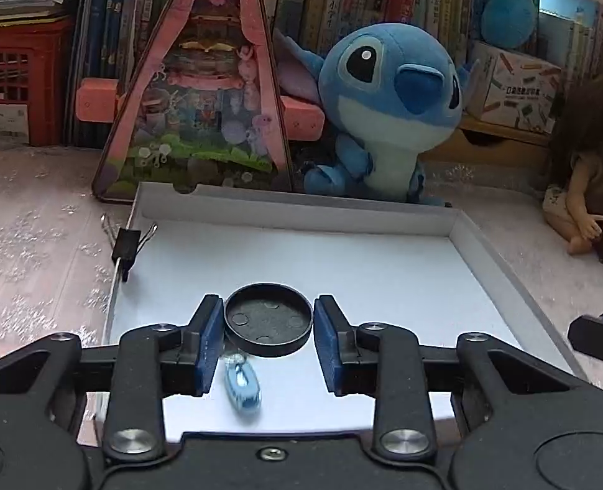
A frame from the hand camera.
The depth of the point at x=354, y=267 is 383 mm.
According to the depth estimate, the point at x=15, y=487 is 46 mm from the camera.
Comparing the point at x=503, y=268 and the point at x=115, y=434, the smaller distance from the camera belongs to the point at x=115, y=434.
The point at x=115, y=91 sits 378 mm from the camera.
